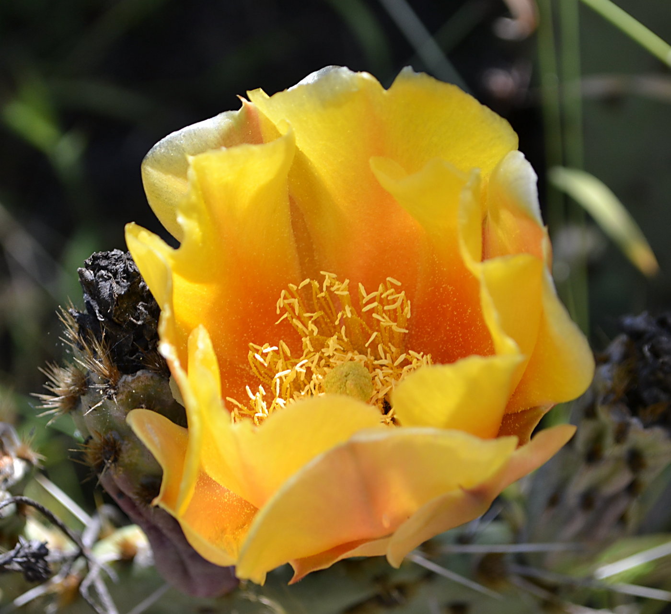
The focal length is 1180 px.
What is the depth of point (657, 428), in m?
0.176
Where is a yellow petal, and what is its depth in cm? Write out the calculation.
Position in the image: (365, 492)
Endpoints: (241, 551), (514, 438)
Apparent size = sqrt((514 - 241)^2 + (551 - 438)^2) = 295 px
Real size: about 3.5 cm
Distance from the camera = focal length * real size / apparent size = 1180 * 3.5 / 295 = 14.0 cm
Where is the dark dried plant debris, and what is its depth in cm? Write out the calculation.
Position in the image: (119, 311)
Endpoints: (97, 252), (140, 367)
Apparent size = sqrt((140 - 97)^2 + (367 - 252)^2) = 123 px
Real size: about 1.7 cm
Distance from the camera = focal length * real size / apparent size = 1180 * 1.7 / 123 = 16.3 cm
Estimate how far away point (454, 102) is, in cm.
16.4
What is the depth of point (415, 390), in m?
0.141
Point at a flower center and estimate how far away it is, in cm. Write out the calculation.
Position in the image: (335, 347)
Endpoints: (228, 398), (409, 315)
Apparent size = sqrt((409 - 228)^2 + (398 - 315)^2) = 199 px
Real size: about 3.2 cm
Distance from the camera = focal length * real size / apparent size = 1180 * 3.2 / 199 = 19.0 cm
